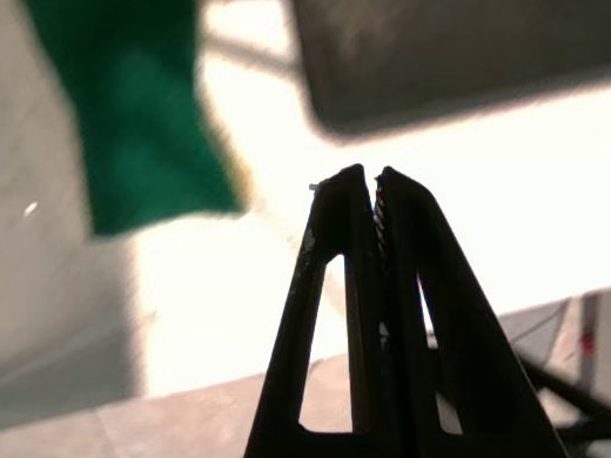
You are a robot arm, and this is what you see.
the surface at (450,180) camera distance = 289mm
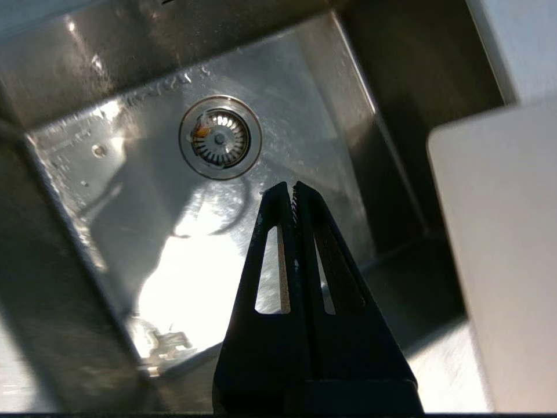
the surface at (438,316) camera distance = 393mm
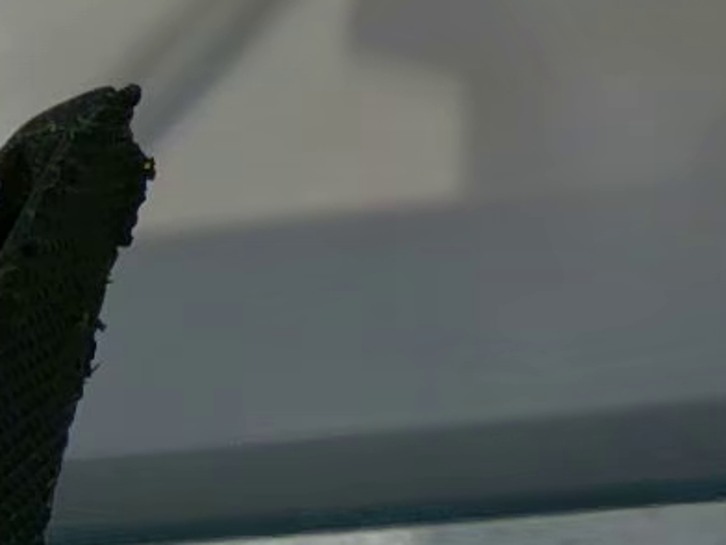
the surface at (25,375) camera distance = 95mm
